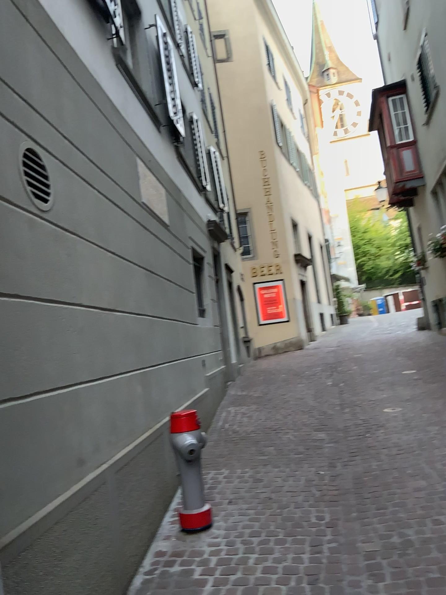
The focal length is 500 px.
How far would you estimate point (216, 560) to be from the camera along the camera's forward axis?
287cm

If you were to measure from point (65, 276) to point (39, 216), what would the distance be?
0.34 m

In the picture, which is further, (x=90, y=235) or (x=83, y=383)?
(x=90, y=235)

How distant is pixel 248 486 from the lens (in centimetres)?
396

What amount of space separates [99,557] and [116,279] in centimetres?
173

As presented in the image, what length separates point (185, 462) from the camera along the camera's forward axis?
331 cm

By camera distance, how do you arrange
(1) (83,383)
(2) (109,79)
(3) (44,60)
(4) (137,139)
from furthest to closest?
(4) (137,139) > (2) (109,79) > (3) (44,60) > (1) (83,383)

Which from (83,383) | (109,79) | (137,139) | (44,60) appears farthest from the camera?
(137,139)

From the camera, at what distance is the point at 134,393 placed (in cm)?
345

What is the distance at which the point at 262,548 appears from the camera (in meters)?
2.93

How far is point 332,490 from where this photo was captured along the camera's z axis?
3686 millimetres

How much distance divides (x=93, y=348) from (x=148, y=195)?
2345mm

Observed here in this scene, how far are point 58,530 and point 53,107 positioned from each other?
2.18 meters

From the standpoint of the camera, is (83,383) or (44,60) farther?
(44,60)

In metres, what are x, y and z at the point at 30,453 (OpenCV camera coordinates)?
(-0.76, 0.62, 1.96)

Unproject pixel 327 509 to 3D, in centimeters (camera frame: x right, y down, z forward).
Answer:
(70, 145, 337)

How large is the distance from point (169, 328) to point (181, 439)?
173 cm

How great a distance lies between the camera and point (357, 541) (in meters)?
2.88

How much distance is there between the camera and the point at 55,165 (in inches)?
106

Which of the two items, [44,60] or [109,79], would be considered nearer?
[44,60]

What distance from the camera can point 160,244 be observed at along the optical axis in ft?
16.2

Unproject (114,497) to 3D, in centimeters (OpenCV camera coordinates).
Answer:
(-59, 108, 267)

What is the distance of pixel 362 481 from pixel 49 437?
259 cm
